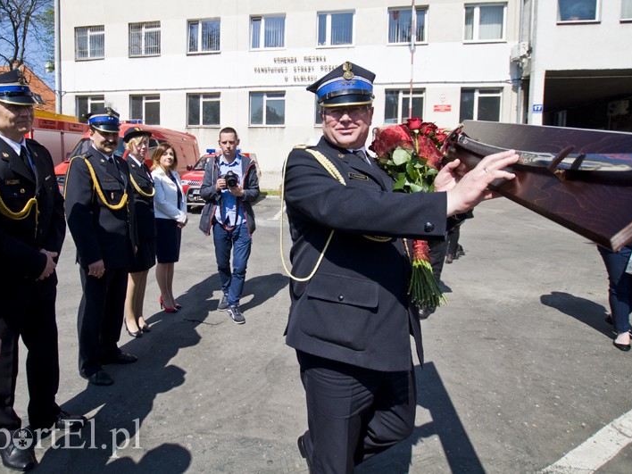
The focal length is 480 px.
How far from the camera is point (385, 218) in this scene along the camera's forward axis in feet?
5.68

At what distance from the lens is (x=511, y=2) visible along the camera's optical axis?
61.8 feet

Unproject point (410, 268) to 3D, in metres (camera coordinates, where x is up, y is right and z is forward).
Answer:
(-0.15, 0.44, 2.21)

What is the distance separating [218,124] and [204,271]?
1548 centimetres

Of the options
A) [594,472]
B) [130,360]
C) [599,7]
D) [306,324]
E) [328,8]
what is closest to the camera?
[306,324]

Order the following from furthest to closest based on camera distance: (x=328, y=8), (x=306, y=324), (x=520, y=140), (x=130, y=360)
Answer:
(x=328, y=8) > (x=130, y=360) > (x=306, y=324) > (x=520, y=140)

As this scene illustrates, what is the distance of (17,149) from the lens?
3048 mm

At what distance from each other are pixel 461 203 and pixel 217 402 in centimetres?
272

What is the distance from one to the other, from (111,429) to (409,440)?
202cm

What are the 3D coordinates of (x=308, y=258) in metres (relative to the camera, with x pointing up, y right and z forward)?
(-0.09, -0.03, 2.10)

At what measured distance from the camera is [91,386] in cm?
391

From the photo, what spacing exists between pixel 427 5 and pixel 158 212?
17.8 meters

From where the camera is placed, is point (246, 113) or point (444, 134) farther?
point (246, 113)

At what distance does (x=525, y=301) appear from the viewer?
20.6ft

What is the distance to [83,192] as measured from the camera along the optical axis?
385 cm

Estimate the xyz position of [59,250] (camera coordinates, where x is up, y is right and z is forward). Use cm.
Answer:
(-10, -183, 342)

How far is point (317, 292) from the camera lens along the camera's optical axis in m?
2.05

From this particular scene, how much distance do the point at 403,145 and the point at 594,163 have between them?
103 centimetres

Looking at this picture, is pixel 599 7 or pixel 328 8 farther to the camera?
pixel 328 8

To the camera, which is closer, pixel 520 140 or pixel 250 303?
pixel 520 140

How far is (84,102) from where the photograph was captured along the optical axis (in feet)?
77.7

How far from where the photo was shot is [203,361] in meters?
4.39

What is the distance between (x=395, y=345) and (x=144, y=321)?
397cm
